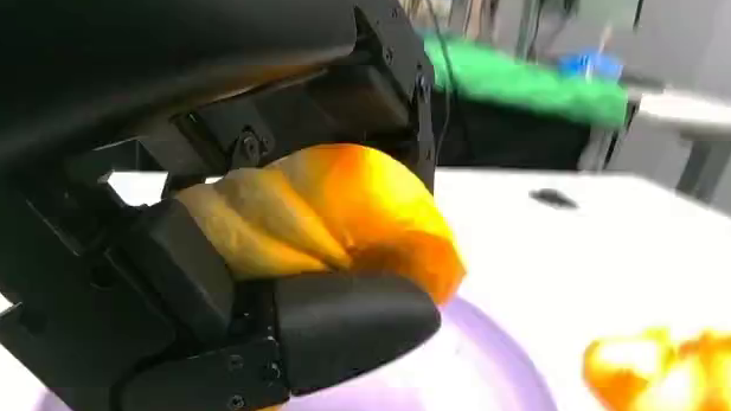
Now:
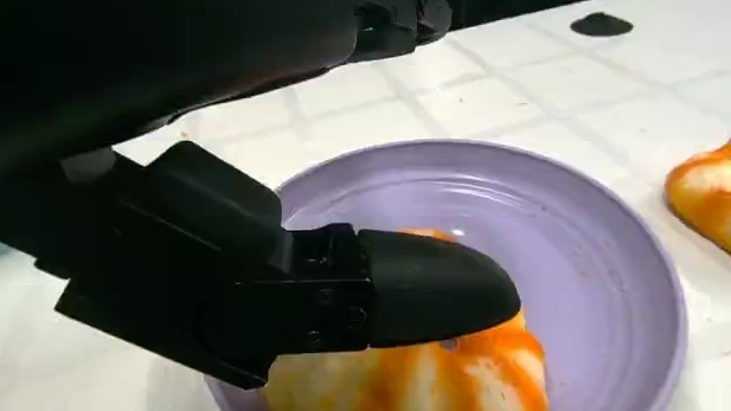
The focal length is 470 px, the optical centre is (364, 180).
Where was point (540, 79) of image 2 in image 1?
[486, 232]
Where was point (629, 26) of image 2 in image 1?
[576, 206]
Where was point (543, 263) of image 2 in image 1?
[442, 407]
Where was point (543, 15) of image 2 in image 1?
[503, 179]
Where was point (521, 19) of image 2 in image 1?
[483, 177]
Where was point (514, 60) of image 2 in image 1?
[467, 210]
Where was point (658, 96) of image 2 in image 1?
[590, 273]
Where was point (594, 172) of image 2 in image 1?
[516, 328]
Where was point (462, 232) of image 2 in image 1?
hidden
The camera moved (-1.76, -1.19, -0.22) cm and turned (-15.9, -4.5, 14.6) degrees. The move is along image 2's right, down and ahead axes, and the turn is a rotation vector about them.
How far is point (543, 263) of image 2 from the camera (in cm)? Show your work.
Same point in image 1: (442, 407)
Lens distortion: small
With the camera's turn undone = (442, 407) rotated by (15.9, 4.5, -14.6) degrees = (508, 237)
Disparity in x = 508 - 543 = -35 px
Pixels from centre = 508 - 364 = 144 px
Depth = (focal length · move right - pixels from centre · move ahead) / disparity = (470 · (-1.76) - 144 · (-0.22)) / (-35) = (-827.2 - (-31.68)) / (-35) = -795.52 / (-35) = 22.7 cm
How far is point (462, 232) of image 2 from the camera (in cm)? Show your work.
Same point in image 1: hidden, so can't triangulate
Estimated depth ≈ 25.3 cm
